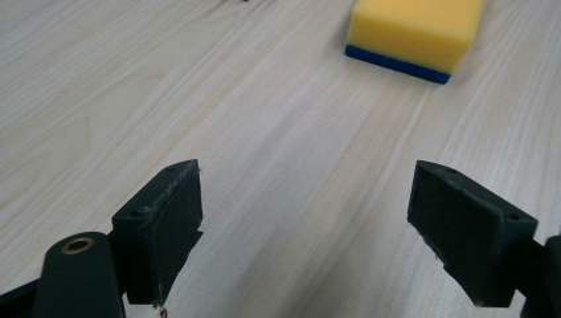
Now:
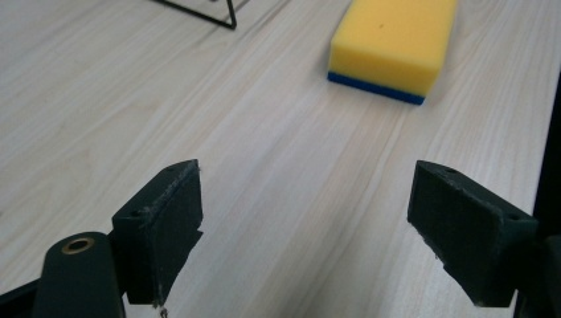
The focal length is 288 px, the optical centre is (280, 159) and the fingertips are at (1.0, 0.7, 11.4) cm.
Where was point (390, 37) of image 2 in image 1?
[418, 6]
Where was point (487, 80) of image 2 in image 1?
[519, 60]
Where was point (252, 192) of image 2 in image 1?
[260, 167]
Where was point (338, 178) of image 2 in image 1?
[353, 156]
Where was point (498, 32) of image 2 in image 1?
[532, 10]
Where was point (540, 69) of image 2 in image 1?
out of view
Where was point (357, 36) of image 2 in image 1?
[382, 4]
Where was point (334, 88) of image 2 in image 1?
[351, 63]
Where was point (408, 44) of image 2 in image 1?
[436, 15]
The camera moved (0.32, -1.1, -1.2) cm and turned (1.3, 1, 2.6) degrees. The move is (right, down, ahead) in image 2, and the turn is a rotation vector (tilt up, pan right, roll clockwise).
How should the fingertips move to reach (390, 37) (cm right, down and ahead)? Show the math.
Match in image 1: (418, 6)
Lens distortion: small
Corrected for the turn = (418, 6) rotated by (-1.3, -1, -2.6) degrees = (404, 10)
Parallax in y = 10 - 37 = -27 px
Pixels from centre = 10 - 159 = -149 px
Depth = (focal length * move down - pixels from centre * move ahead) / parallax = (288 * (-1.1) - (-149) * (-1.2)) / (-27) = (-316.8 - 178.8) / (-27) = -495.6 / (-27) = 18.4 cm
Right of the camera = (x - centre x) * depth / focal length = (390 - 280) * 18.4 / 288 = 7.0 cm
Down from the camera = (y - centre y) * depth / focal length = (37 - 159) * 18.4 / 288 = -7.8 cm
From the fingertips = (right, down, depth) - fingertips = (7.0, -7.8, 18.4) - (1.0, 0.7, 11.4) = (6.0, -8.5, 7.0) cm
If I closed now, would that point be between the fingertips? no
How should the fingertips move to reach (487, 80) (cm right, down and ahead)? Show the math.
Match in image 1: (519, 60)
Lens distortion: small
Corrected for the turn = (519, 60) rotated by (-1.3, -1, -2.6) degrees = (504, 58)
Parallax in y = 58 - 80 = -22 px
Pixels from centre = 58 - 159 = -101 px
Depth = (focal length * move down - pixels from centre * move ahead) / parallax = (288 * (-1.1) - (-101) * (-1.2)) / (-22) = (-316.8 - 121.2) / (-22) = -438 / (-22) = 19.9 cm
Right of the camera ≈ 14.5 cm
Down from the camera ≈ -5.5 cm
From the fingertips = (right, down, depth) - fingertips = (14.5, -5.5, 19.9) - (1.0, 0.7, 11.4) = (13.5, -6.2, 8.5) cm
If I closed now, would that point be between the fingertips? no
